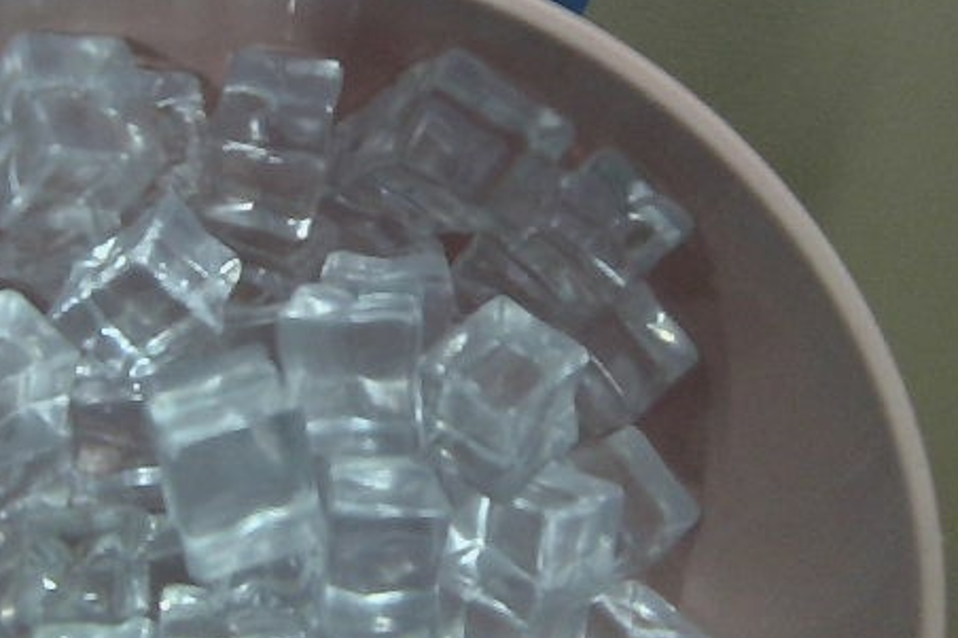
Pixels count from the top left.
(1) Find the depth of the pink bowl located at [808, 571]. Use a full sentence.
Solution: The pink bowl located at [808, 571] sits 0.154 m from the camera.
(2) For this image, determine the depth of the ice located at [346, 348]. Use a full sentence.
Solution: The depth at the ice located at [346, 348] is 0.156 m.
(3) Hey, how wide's the ice located at [346, 348]? Use a full sentence.
Solution: The real width of the ice located at [346, 348] is roughly 0.022 m.
